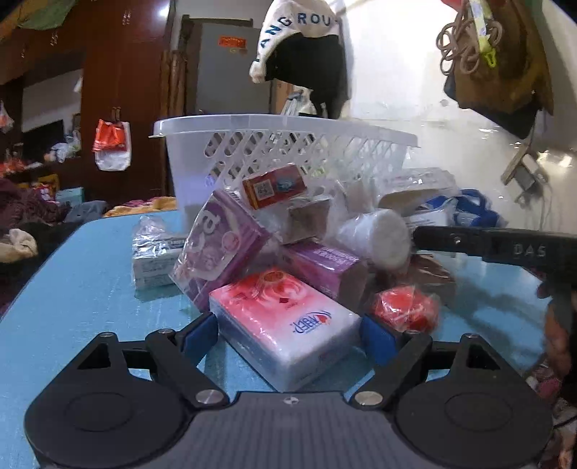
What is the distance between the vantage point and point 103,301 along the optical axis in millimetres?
174

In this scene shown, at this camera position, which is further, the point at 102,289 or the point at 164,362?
the point at 102,289

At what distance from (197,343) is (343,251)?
0.337 ft

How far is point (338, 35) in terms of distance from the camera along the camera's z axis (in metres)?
1.10

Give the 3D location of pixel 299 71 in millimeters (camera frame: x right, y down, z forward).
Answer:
(56, -938, 1133)

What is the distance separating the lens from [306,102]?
1321 mm

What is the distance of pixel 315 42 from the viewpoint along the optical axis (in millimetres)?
1102

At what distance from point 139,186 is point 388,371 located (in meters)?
2.53

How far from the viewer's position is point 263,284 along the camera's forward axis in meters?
0.15

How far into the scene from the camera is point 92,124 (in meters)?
1.68

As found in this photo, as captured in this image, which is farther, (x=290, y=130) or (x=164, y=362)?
(x=290, y=130)

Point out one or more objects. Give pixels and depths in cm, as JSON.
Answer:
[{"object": "orange box", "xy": [273, 184], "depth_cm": 17.7}, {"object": "white roll", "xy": [379, 238], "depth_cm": 16.3}, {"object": "blue table", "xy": [80, 274], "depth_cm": 20.1}, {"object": "purple box", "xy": [220, 245], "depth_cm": 16.3}, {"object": "white slotted basket", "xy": [289, 145], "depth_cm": 22.2}]

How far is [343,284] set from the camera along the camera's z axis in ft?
0.50

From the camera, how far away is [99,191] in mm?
1946

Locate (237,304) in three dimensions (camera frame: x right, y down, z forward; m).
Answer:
(-0.026, 0.025, 0.136)

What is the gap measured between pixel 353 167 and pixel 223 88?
2.62 meters

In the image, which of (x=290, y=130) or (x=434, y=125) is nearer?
(x=290, y=130)

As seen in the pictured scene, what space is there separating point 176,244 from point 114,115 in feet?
7.89
